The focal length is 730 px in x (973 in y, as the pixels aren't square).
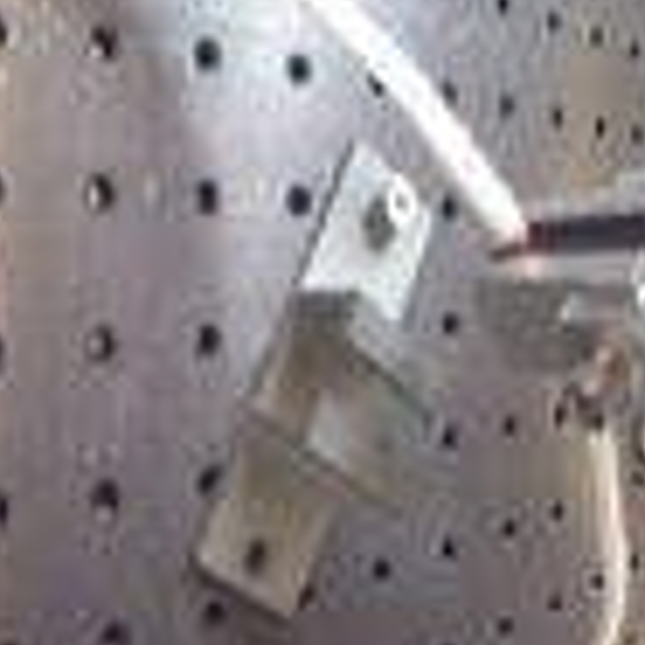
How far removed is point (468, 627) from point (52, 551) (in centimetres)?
12.3

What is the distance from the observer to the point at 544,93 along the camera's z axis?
221 mm

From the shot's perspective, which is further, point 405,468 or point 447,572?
point 447,572

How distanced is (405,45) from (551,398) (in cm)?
9.7

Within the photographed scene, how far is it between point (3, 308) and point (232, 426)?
0.055m

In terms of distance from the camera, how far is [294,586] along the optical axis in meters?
0.171

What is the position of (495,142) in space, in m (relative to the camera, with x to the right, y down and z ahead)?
(0.051, -0.040, 0.209)

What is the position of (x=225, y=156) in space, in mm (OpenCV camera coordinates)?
(-22, -28, 162)

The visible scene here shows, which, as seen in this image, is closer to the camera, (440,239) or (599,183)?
(440,239)

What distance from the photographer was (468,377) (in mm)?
204

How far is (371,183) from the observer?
7.10 inches

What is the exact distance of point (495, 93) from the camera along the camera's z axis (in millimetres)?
209

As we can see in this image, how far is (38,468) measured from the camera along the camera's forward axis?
0.141 m

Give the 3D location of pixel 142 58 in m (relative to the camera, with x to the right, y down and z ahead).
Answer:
(-0.039, -0.042, 0.150)

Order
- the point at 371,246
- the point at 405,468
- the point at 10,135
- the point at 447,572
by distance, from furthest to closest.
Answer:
the point at 447,572
the point at 371,246
the point at 405,468
the point at 10,135

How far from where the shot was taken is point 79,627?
14.6 cm

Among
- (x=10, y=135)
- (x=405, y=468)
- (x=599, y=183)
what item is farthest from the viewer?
(x=599, y=183)

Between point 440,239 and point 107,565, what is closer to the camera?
point 107,565

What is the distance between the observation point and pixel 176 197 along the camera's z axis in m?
0.156

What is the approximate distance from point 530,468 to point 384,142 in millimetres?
91

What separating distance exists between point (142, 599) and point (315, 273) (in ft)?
0.227

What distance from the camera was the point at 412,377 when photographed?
15.7 cm

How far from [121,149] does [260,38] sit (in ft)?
0.131
